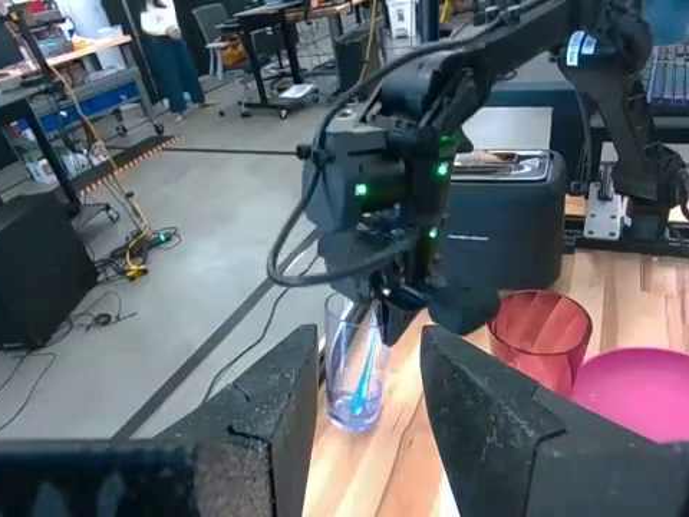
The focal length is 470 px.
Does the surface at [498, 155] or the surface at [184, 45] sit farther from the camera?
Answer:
surface at [184, 45]
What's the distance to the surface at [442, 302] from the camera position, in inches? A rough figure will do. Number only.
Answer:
15
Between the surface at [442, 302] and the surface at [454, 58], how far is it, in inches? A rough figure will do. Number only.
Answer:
8
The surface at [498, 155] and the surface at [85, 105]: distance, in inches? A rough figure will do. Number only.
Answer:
175
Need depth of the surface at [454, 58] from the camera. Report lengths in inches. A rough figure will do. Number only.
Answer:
14
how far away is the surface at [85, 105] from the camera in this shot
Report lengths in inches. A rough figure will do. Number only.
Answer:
161
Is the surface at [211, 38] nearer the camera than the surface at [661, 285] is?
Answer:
no
